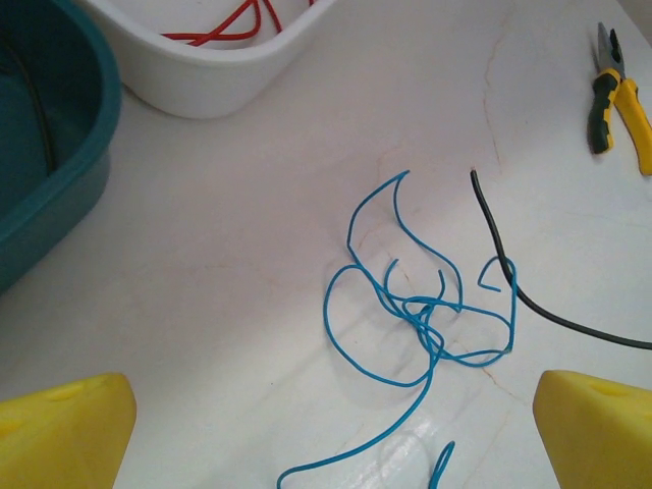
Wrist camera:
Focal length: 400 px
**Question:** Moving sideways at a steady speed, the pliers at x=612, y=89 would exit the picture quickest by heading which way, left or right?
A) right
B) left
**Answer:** A) right

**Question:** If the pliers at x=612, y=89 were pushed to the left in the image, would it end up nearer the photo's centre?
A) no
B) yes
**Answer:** B) yes

